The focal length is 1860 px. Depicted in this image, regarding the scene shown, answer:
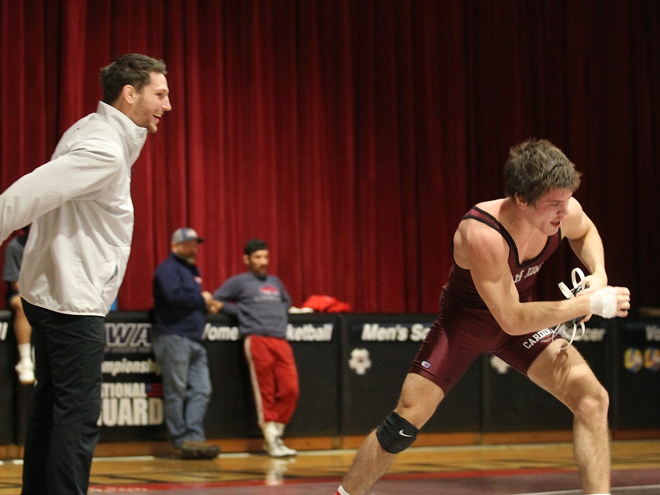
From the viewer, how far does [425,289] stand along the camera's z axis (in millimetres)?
20826

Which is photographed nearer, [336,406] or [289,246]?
[336,406]

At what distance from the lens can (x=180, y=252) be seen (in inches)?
604

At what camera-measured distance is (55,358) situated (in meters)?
6.33

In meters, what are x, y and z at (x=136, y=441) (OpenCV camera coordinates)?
(-1.55, 1.55, 14.90)

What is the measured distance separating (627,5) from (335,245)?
5.24 m

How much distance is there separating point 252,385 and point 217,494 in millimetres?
5402

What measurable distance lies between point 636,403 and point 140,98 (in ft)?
39.2

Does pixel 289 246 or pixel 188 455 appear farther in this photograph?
pixel 289 246

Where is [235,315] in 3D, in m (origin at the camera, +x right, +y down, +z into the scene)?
(-0.80, 0.58, 15.75)

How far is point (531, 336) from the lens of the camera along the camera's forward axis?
798 centimetres

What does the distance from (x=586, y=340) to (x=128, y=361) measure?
4.86m

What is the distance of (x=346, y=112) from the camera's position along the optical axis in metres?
20.2

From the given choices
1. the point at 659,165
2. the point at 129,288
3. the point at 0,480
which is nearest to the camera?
the point at 0,480

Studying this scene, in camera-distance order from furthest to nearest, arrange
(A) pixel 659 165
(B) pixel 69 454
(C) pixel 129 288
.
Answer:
(A) pixel 659 165 > (C) pixel 129 288 > (B) pixel 69 454

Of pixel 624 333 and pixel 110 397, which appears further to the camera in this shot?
pixel 624 333

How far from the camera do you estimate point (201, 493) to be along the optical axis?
1014cm

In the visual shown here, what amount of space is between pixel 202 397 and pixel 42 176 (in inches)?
346

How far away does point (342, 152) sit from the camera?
20.2m

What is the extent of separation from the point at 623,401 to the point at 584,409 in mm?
10361

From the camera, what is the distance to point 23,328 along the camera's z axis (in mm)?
13972

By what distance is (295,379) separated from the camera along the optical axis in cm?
1535

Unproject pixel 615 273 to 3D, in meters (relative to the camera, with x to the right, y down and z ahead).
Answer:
(3.40, 0.31, 22.14)
